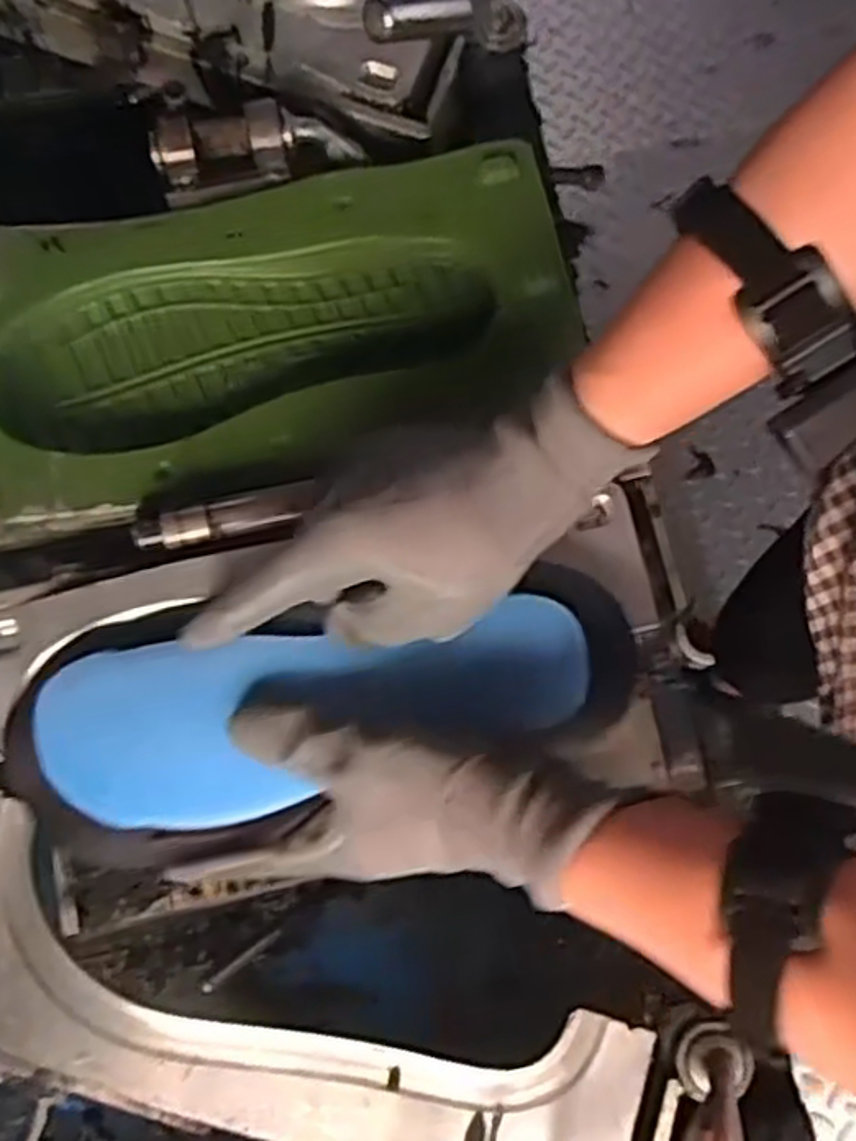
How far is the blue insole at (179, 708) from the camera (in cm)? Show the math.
Opposite edges: (36, 756), (590, 680)
Real size: about 25.7 cm
Size in the image = sqrt((590 - 36)^2 + (756 - 680)^2) = 559 px
Focal length: about 1000 px
Distance from the camera = focal length * real size / size in the image = 1000 * 25.7 / 559 = 46.0 cm
